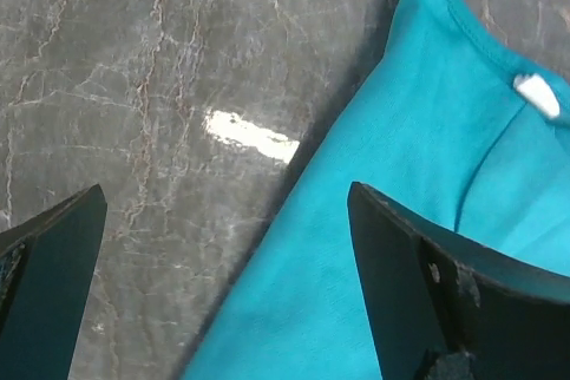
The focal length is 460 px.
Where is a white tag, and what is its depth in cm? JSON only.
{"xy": [534, 87], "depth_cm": 25.7}
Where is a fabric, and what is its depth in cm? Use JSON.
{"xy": [437, 131], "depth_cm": 23.4}
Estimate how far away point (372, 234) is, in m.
0.121
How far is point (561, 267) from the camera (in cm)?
25.3
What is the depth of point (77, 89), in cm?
22.3
